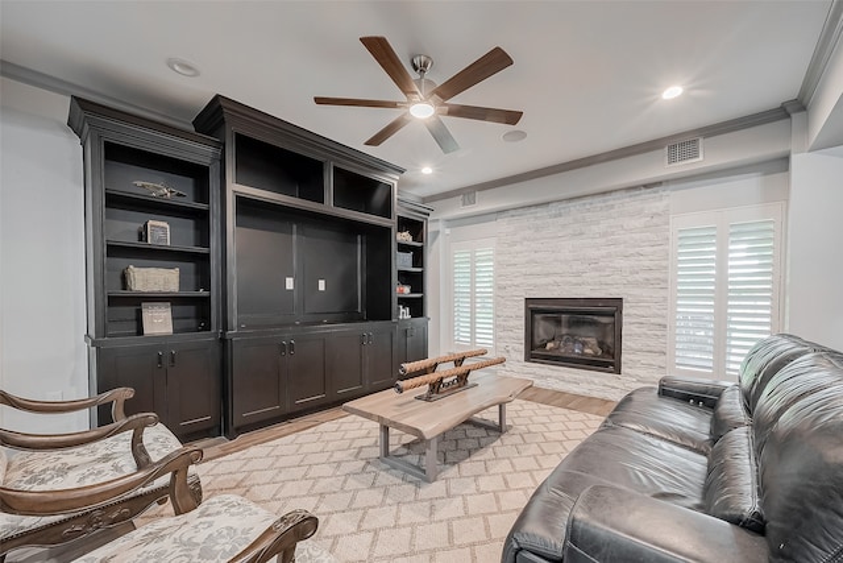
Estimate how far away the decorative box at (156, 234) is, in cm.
273.4
